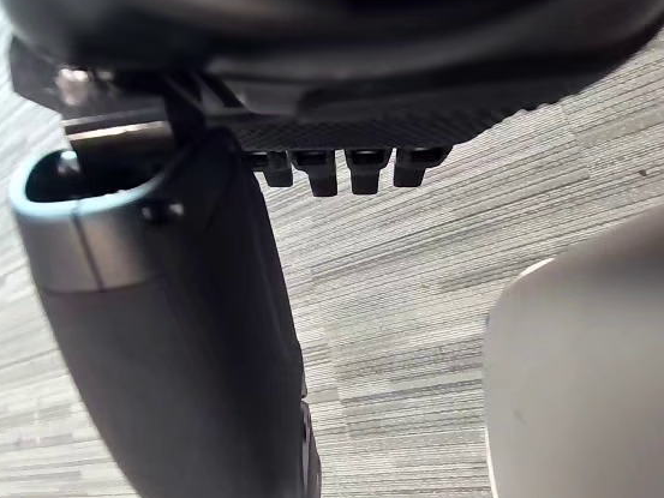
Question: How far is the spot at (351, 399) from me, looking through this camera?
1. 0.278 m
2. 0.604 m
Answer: 2. 0.604 m

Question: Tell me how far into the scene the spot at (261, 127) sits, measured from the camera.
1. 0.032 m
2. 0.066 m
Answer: 2. 0.066 m

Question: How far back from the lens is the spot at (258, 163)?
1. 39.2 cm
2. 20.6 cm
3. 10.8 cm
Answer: 3. 10.8 cm

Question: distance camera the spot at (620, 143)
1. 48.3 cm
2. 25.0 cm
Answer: 1. 48.3 cm

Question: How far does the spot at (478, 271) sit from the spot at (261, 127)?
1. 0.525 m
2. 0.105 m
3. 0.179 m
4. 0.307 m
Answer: 1. 0.525 m

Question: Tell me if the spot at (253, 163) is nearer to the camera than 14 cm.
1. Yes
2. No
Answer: 1. Yes

